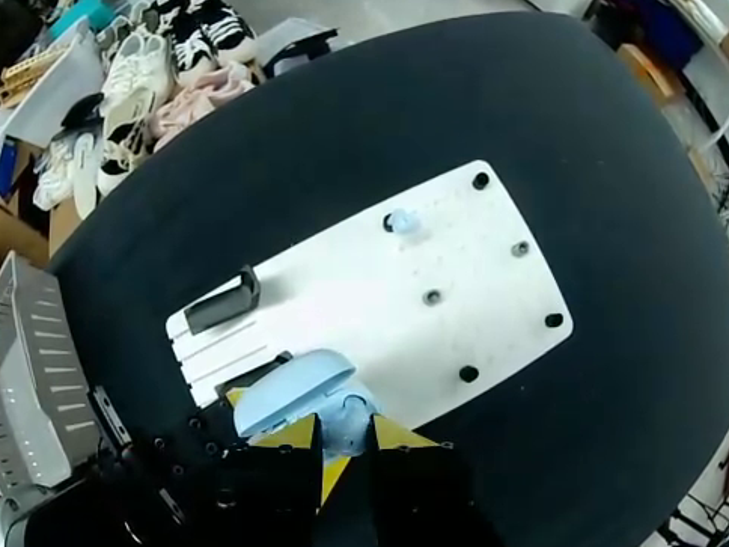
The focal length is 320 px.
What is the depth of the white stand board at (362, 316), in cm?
23.4
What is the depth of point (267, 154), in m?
0.253
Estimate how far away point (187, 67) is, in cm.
50.9
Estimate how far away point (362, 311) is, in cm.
22.3
